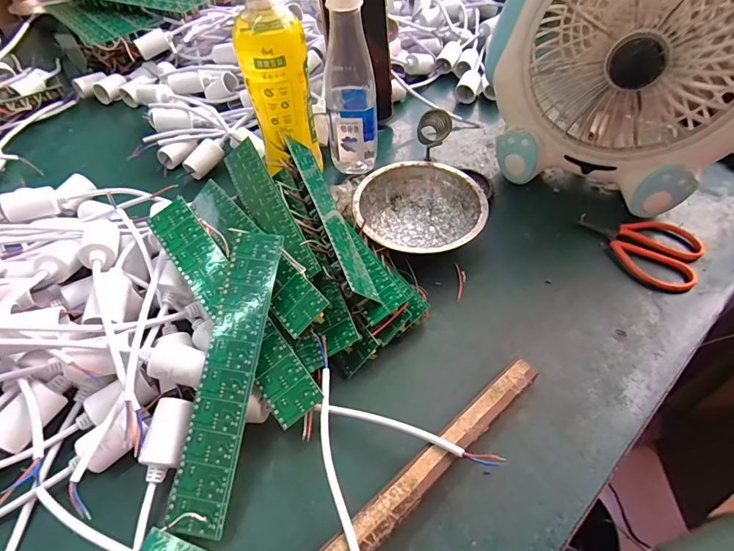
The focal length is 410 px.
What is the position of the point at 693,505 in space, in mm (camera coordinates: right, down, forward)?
(728, 514, 925)

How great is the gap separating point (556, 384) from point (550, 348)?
0.03 m

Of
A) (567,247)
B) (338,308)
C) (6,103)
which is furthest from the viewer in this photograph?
(6,103)

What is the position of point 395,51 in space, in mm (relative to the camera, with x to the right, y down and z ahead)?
(43, -340, 630)

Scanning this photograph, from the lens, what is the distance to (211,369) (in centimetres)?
29.1

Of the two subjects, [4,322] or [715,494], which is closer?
[4,322]

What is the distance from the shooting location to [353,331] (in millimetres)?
313

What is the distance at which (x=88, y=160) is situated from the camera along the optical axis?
1.814ft

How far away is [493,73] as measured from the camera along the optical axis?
1.417 ft

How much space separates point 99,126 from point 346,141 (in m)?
0.40

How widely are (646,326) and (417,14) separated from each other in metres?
0.57

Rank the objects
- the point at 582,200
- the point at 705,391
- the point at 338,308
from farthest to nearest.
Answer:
the point at 705,391
the point at 582,200
the point at 338,308

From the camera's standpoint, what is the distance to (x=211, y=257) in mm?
332

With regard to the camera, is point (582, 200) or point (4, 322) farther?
point (582, 200)

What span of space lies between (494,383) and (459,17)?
64.7 centimetres

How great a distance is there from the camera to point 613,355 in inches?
13.52

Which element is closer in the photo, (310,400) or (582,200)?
(310,400)

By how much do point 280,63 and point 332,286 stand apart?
21.0 centimetres

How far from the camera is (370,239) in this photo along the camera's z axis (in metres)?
0.38

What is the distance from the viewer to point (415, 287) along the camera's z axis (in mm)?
368

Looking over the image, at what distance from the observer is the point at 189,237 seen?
338 millimetres

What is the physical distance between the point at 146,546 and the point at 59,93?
66.0 cm

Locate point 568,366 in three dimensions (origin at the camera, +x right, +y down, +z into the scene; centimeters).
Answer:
(16.2, 7.3, 33.3)
